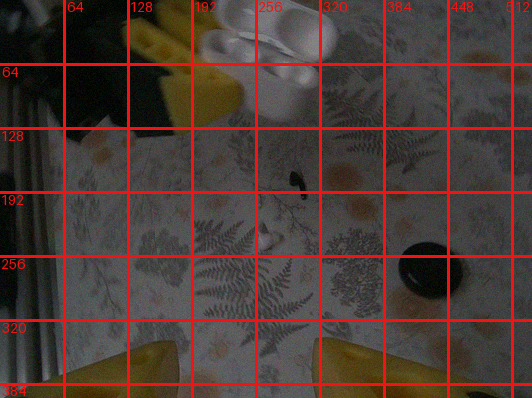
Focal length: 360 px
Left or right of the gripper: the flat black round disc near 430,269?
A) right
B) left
A) right
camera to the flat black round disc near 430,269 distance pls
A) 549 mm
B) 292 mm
B) 292 mm
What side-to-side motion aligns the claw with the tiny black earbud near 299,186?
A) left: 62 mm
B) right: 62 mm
B) right: 62 mm
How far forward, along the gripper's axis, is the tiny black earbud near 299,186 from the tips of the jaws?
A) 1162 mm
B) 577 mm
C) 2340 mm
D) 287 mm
D) 287 mm
